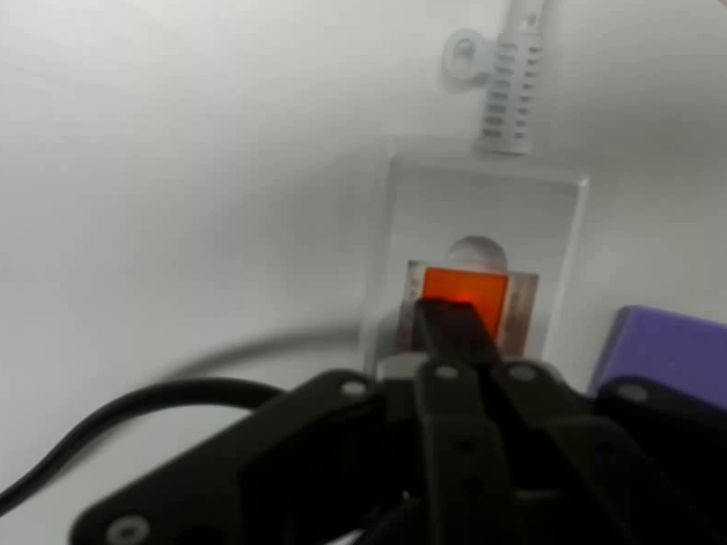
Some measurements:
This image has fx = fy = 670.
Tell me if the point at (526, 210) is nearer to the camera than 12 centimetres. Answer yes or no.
no
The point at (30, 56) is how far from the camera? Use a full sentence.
The point at (30, 56) lies at roughly 18.8 centimetres from the camera.
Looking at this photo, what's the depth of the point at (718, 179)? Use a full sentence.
In this image, the depth of the point at (718, 179) is roughly 20.3 centimetres.
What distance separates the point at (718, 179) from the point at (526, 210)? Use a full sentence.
The estimated distance from the point at (526, 210) to the point at (718, 179) is 7.5 centimetres.
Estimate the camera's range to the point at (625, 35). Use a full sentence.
The distance from the camera to the point at (625, 35) is 18.9 centimetres.
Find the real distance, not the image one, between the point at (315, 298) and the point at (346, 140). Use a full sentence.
A string stretched from the point at (315, 298) to the point at (346, 140) would measure 5.1 centimetres.
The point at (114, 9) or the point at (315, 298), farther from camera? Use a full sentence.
Ranking the point at (114, 9) and the point at (315, 298) by depth, the farther comes out as the point at (315, 298).
